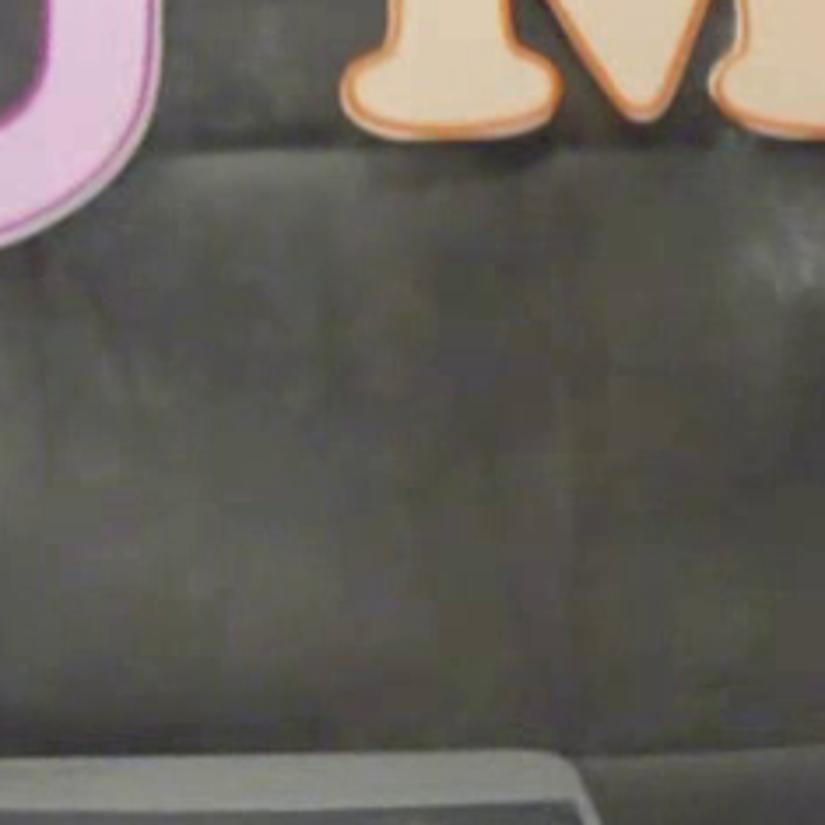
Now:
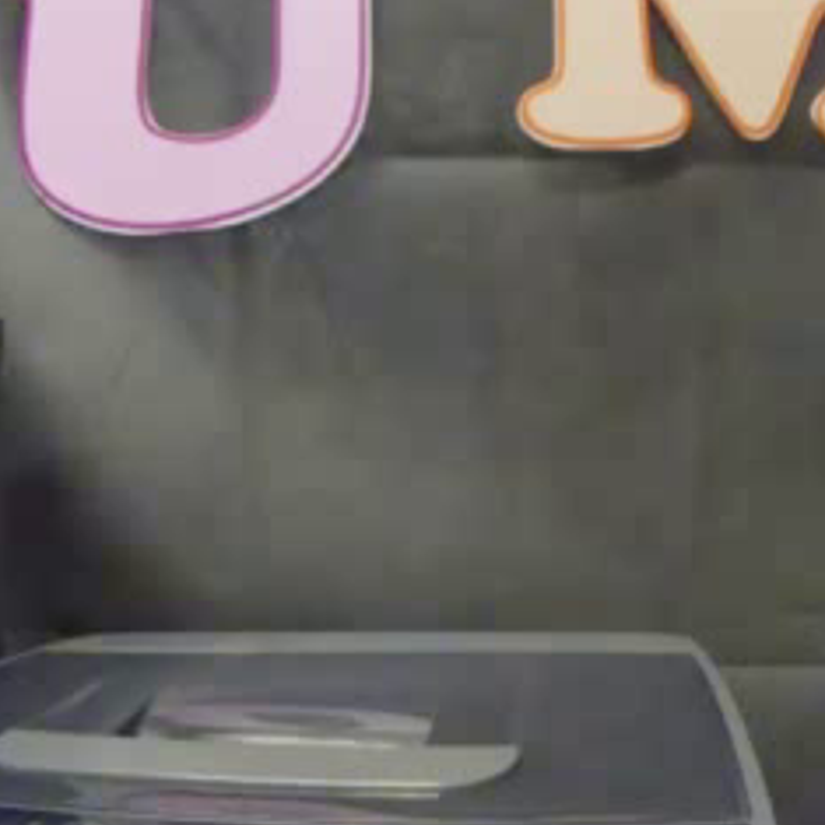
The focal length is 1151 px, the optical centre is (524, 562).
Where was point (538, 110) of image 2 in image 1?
[369, 89]
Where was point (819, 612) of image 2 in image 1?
[723, 689]
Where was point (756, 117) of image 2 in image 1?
[641, 93]
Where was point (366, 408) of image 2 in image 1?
[166, 468]
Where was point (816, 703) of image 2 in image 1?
[721, 794]
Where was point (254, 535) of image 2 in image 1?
[44, 625]
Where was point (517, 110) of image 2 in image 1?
[343, 90]
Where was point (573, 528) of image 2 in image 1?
[426, 604]
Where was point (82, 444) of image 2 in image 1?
out of view
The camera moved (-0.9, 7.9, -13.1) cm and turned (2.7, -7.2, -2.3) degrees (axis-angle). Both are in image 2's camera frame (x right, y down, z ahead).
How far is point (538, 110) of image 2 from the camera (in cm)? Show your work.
In image 1: (369, 89)
Lens distortion: too large to triangulate
Depth by eye ≈ 68.7 cm
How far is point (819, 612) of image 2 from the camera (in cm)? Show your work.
In image 1: (723, 689)
Lens distortion: too large to triangulate
Depth by eye ≈ 74.0 cm
